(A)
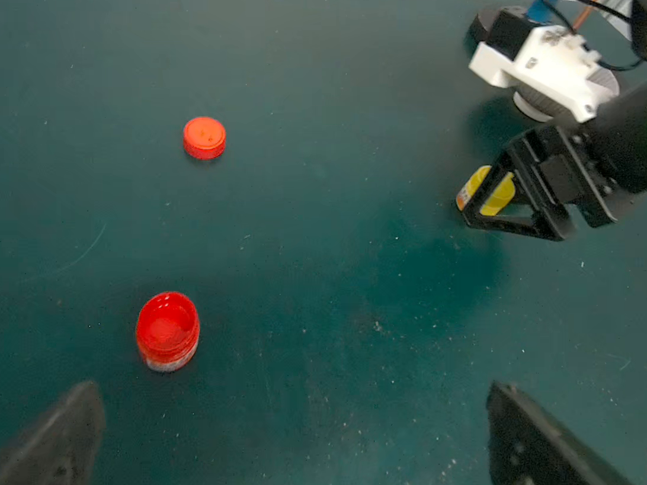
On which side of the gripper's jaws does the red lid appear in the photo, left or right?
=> left
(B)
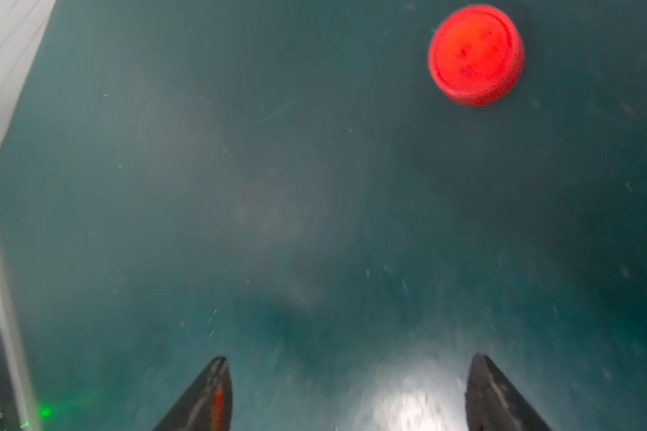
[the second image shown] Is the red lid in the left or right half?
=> right
